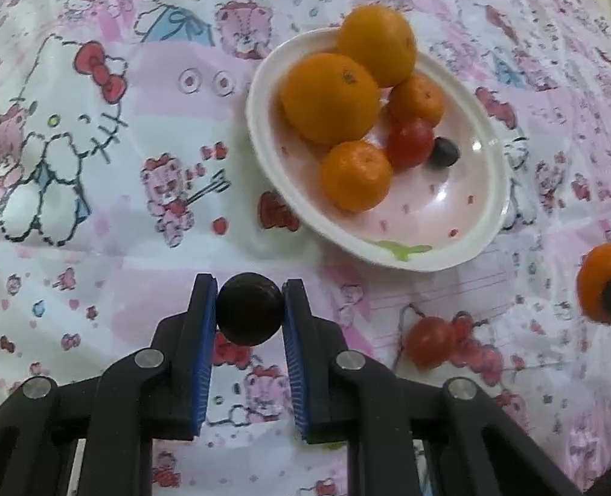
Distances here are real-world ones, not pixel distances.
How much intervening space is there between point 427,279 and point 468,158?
0.11 metres

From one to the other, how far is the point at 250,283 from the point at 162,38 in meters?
0.20

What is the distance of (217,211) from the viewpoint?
0.20m

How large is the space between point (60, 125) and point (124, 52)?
0.07 m

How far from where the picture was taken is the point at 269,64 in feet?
0.74

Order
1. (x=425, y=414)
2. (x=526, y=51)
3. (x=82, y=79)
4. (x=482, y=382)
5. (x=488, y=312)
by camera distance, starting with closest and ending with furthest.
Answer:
(x=425, y=414), (x=82, y=79), (x=482, y=382), (x=488, y=312), (x=526, y=51)

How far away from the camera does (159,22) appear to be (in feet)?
0.70

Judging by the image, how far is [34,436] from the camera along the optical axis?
1.99 inches

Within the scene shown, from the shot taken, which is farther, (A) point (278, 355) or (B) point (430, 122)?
(B) point (430, 122)

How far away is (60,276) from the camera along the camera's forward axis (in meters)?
0.16

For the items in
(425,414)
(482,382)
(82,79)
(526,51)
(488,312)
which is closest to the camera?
(425,414)

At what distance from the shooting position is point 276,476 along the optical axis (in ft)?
0.56

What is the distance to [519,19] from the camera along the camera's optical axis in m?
0.36

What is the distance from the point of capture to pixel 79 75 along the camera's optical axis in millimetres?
173

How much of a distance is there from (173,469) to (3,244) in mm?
145

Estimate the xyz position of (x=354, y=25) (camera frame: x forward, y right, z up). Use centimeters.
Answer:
(22.3, 3.9, 15.1)

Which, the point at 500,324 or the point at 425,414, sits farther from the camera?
the point at 500,324

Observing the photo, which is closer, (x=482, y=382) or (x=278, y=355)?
(x=278, y=355)

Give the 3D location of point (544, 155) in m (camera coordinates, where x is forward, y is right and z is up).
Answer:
(0.299, 0.235, 0.078)

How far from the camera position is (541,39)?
0.35 meters

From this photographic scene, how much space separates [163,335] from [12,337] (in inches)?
4.63

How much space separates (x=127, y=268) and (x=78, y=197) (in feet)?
0.15

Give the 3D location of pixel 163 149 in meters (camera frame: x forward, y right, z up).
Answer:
(0.198, -0.081, 0.056)
